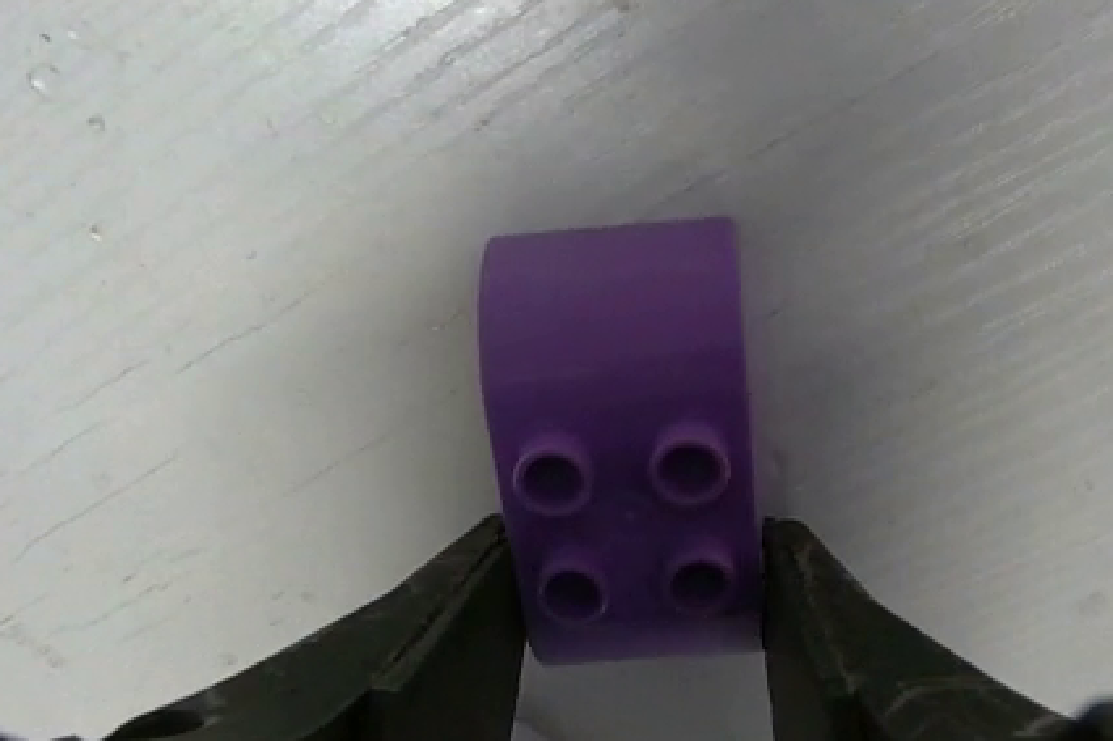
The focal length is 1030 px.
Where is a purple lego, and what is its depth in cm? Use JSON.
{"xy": [608, 325], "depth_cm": 12.2}
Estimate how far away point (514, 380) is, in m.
0.122
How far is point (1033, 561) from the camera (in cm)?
15.1
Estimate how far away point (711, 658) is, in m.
0.159
